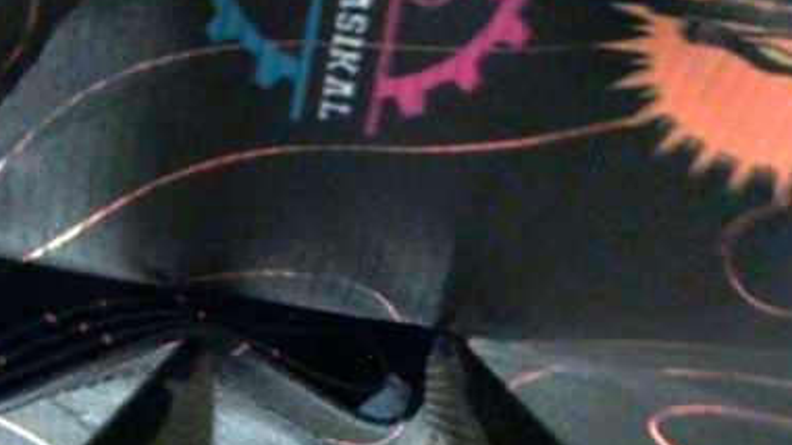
> What's the depth of the black garment seen at (227,200) in this frame? Answer in millimeters.
99 mm
> To point the jaws dead-on at the black garment seen at (227,200), how much should they move horizontally and vertically in the tool frame? Answer in millimeters.
left 13 mm, up 23 mm
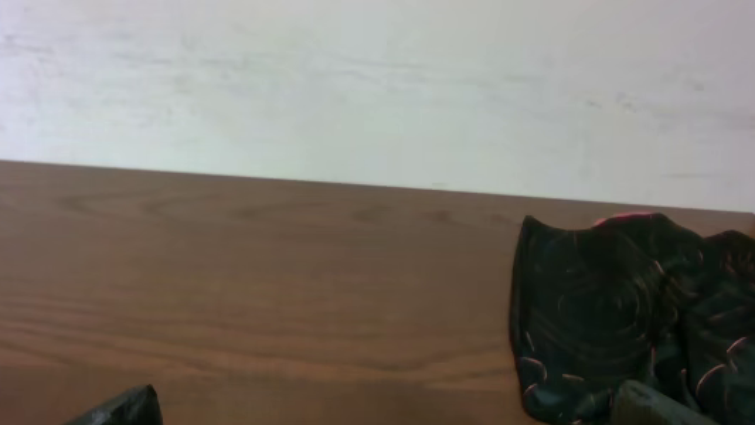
> What's the depth of the black garment seen at (693,313) in this frame? Answer in millimeters.
369 mm
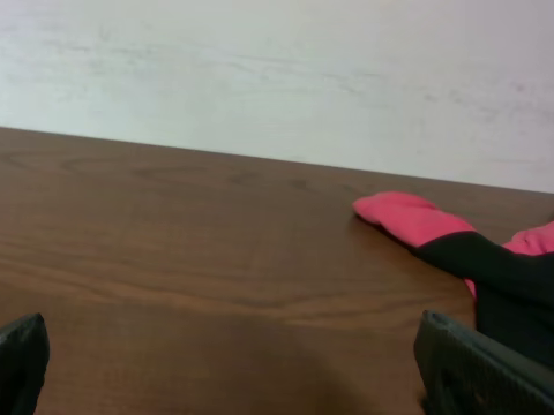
> What's the depth of the cloth seen at (533,277) in this frame? Answer in millimeters.
356 mm
